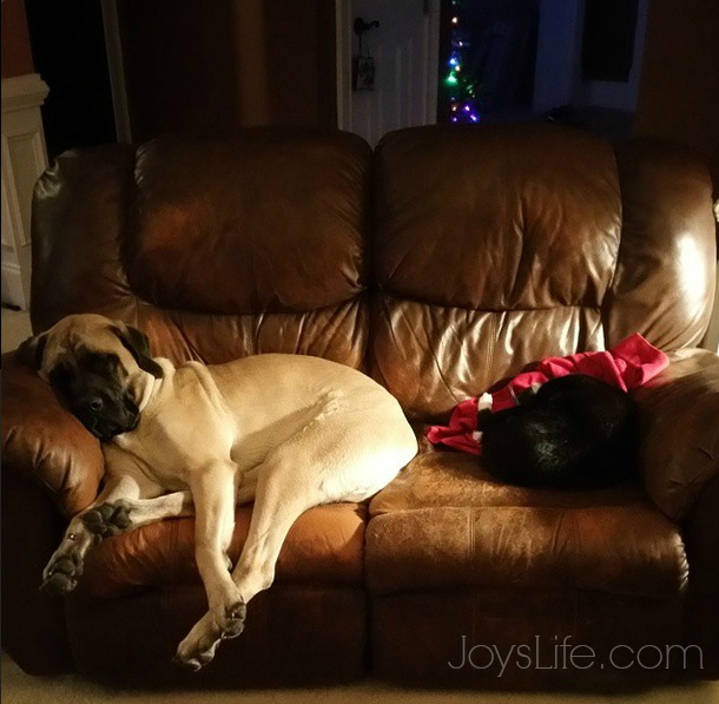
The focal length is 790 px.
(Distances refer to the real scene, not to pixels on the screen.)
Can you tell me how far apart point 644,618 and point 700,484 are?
1.09ft

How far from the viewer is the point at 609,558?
1.67 metres

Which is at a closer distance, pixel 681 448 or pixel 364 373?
pixel 681 448

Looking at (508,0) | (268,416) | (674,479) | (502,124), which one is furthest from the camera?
(508,0)

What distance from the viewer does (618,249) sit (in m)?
2.24

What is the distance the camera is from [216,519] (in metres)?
1.73

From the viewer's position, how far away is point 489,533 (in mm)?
1694

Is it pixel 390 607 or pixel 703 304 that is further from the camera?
pixel 703 304

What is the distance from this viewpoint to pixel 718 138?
2.55 meters

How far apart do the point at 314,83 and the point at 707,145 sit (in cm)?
239

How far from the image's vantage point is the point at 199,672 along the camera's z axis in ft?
6.11

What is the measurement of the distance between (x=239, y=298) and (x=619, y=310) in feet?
3.52

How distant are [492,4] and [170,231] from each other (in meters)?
5.37

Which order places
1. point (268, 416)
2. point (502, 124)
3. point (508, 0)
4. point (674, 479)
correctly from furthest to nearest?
point (508, 0)
point (502, 124)
point (268, 416)
point (674, 479)

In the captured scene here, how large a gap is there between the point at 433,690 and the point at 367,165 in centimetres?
145

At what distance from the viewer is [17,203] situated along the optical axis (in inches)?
144

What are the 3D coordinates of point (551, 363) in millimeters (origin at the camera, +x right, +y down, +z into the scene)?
(530, 33, 2188)

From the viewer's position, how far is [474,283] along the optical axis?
2.24m

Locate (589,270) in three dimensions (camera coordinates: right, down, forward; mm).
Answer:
(647, -228, 2217)

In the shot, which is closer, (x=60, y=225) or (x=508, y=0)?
(x=60, y=225)

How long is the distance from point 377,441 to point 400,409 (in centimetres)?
20

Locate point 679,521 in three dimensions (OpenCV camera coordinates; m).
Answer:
(0.70, 0.37, 1.72)

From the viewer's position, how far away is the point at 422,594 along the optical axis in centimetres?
177
